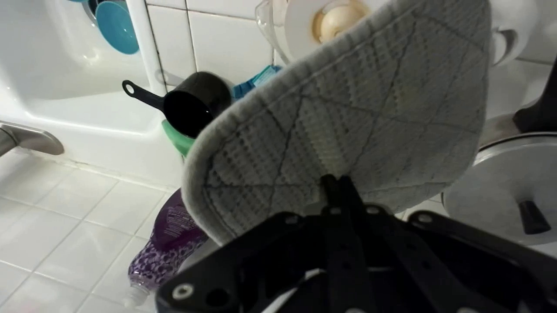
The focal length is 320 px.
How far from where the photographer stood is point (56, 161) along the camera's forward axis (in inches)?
26.67

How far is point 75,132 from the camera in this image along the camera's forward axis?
590mm

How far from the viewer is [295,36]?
223mm

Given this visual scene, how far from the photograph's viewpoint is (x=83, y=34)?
2.328 feet

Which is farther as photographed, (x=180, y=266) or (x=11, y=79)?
(x=11, y=79)

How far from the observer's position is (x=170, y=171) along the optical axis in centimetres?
58.4

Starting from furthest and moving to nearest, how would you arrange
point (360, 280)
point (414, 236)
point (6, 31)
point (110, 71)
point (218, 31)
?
point (110, 71)
point (6, 31)
point (218, 31)
point (414, 236)
point (360, 280)

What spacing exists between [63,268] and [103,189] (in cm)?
16.5

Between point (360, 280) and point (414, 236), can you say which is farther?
point (414, 236)

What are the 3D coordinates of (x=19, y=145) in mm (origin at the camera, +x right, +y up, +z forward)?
(-542, 27, 662)

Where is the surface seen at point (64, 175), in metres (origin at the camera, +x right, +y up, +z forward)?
(-0.447, -0.035, 0.658)

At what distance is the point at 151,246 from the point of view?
48.8cm

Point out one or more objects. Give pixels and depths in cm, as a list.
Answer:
- quilted grey mat (343, 121): 14.3 cm

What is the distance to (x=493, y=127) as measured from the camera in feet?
1.182

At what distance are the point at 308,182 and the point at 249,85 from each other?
290mm

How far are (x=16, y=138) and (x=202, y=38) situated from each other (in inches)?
19.91

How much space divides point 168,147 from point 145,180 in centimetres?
13.1

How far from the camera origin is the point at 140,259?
0.476 metres
